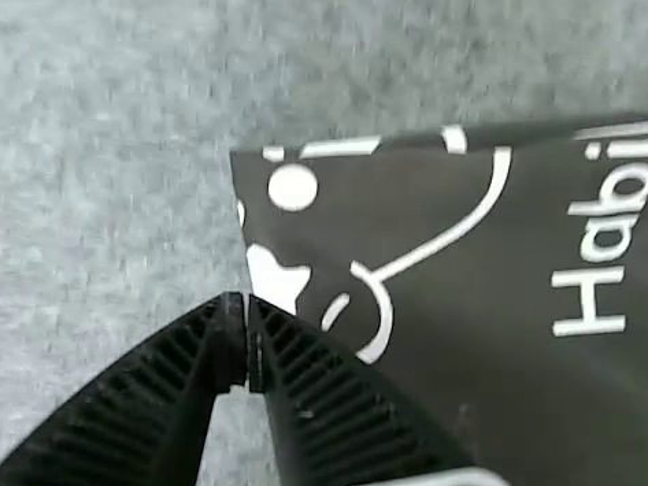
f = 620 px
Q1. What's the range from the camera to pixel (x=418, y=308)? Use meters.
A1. 0.163 meters.

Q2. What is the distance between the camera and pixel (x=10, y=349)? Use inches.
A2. 6.2 inches.

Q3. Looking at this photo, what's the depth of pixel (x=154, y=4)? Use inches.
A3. 5.7 inches.

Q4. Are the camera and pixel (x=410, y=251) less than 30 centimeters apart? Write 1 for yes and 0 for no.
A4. 1

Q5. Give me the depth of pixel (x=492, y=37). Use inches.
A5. 6.2 inches.

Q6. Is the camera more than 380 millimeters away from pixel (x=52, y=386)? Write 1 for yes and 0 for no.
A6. 0

